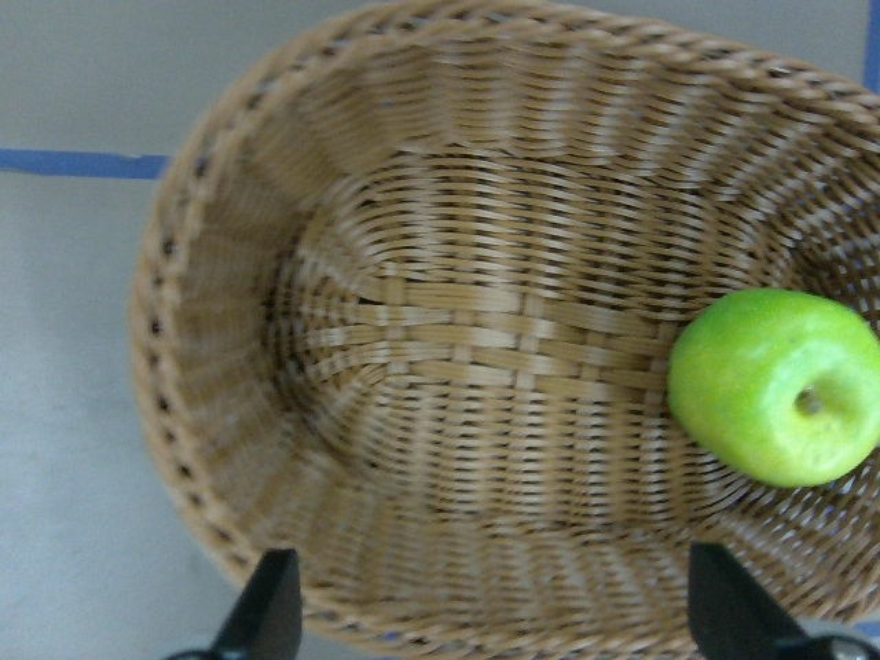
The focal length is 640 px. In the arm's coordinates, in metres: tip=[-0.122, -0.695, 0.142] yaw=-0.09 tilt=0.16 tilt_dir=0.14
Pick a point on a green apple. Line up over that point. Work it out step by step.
Green apple: pixel (777, 385)
Spot straight below the gripper: (424, 438)
Offset right in the image ≈ 0.129 m
Offset up in the image ≈ 0.028 m
Image right, in the arm's axes = (cos(yaw), sin(yaw)) = (cos(-0.09), sin(-0.09)) = (0.996, -0.090)
Image up, in the arm's axes = (-sin(yaw), cos(yaw)) = (0.090, 0.996)
Move = offset right * image right + offset up * image up = 0.129 * (0.996, -0.090) + 0.028 * (0.090, 0.996) = (0.131, 0.016) m
Goal = tip + move = (-0.122, -0.695) + (0.131, 0.016) = (0.009, -0.679) m
Distance to move = sqrt(0.131^2 + 0.016^2) = 0.132 m
Already lined up (within 0.02 m)? 0.132 >= 0.02, so no
